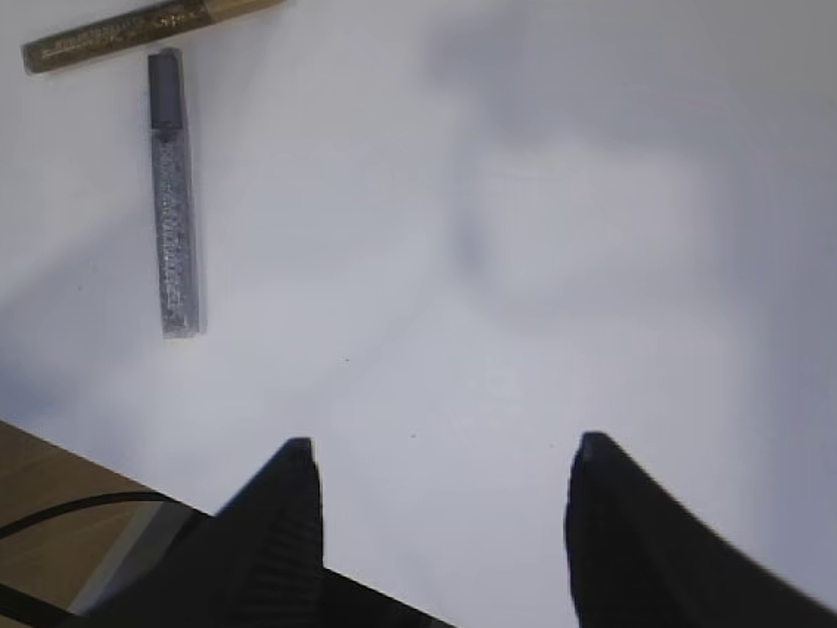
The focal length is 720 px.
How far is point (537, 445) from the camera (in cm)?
33.2
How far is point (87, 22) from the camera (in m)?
0.34
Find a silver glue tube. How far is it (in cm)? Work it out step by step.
Position in the image: (167, 103)
Edge pixels: (163, 51), (182, 336)
Size in pixels = √((182 − 163)² + (336 − 51)²) = 286 px
True size ≈ 13.2 cm
Distance from the camera = focal length × true size / size in pixels = 720 × 13.2 / 286 = 33.2 cm
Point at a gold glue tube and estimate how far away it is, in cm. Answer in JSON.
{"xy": [173, 18], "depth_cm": 32.6}
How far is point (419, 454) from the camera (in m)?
0.34
